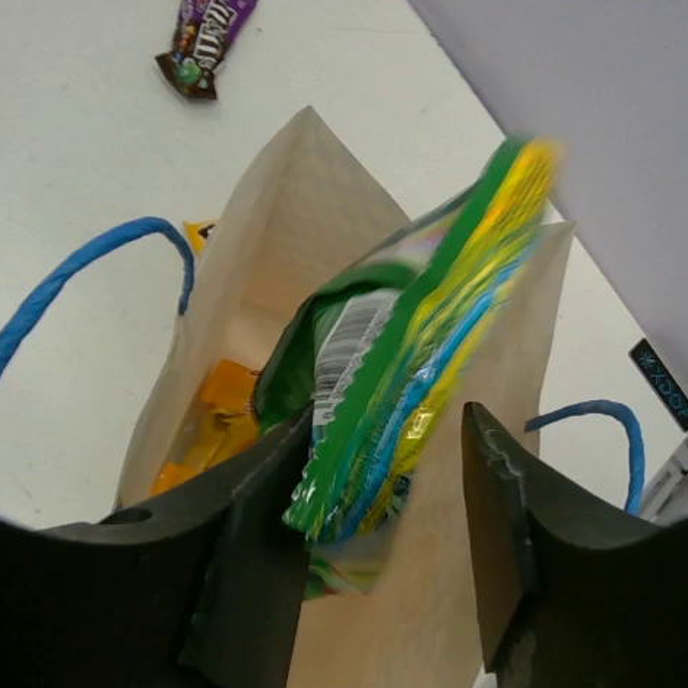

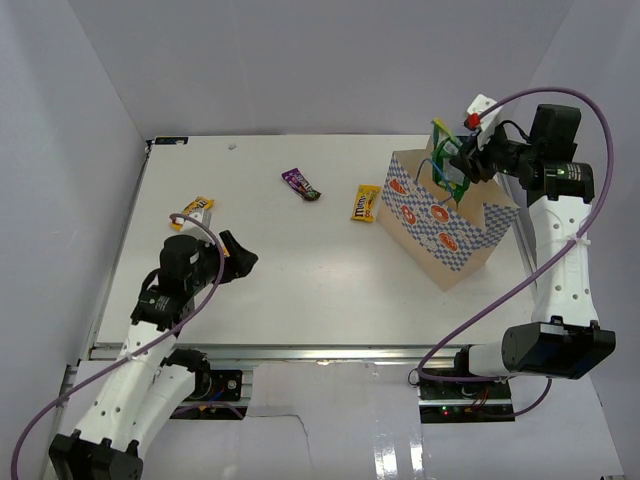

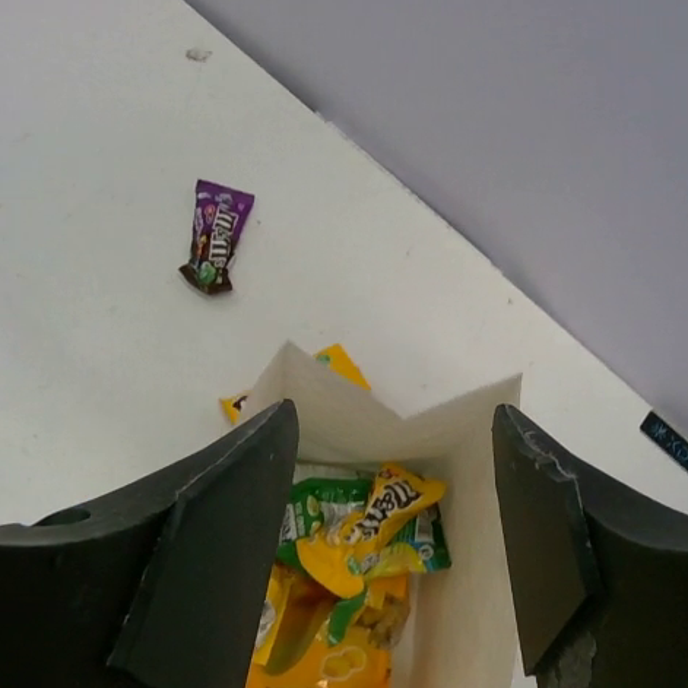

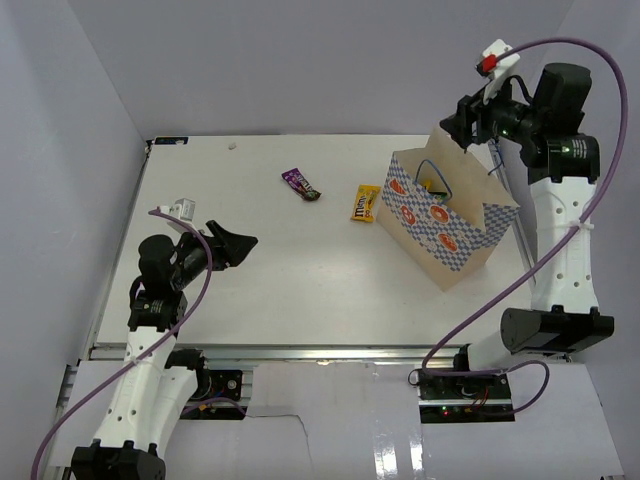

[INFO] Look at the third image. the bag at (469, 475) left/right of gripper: right
